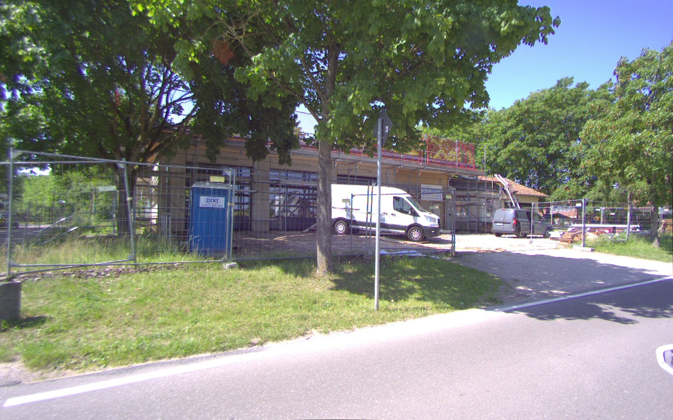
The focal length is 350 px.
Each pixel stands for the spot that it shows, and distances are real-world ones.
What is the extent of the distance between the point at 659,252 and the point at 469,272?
1095cm

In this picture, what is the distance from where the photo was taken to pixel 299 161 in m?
21.1

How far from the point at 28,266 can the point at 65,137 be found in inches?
240

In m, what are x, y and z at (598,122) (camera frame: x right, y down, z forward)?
(11.39, -3.80, 15.15)

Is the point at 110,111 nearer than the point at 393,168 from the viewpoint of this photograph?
Yes

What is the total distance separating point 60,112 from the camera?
9.00 m

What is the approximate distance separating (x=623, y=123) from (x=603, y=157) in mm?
1521

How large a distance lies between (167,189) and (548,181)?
39.7 m

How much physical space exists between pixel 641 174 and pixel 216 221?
61.0ft

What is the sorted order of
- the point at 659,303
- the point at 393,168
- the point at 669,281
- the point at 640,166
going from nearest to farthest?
1. the point at 659,303
2. the point at 669,281
3. the point at 640,166
4. the point at 393,168

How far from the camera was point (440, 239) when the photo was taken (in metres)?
16.5

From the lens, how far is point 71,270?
19.7ft

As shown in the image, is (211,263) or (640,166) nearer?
(211,263)

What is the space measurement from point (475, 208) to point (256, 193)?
2041 centimetres

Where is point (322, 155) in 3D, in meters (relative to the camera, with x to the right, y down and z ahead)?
(-0.34, -1.12, 7.02)

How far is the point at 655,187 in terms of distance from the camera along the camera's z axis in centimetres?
1450

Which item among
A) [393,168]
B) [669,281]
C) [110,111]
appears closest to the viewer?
[669,281]

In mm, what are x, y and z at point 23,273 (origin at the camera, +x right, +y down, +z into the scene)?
(-5260, 975, 5757)

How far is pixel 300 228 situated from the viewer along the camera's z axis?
70.2 ft

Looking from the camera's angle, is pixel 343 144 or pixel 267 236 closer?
pixel 343 144

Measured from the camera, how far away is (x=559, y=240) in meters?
16.2

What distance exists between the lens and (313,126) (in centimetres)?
610

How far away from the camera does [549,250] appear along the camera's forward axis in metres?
12.6
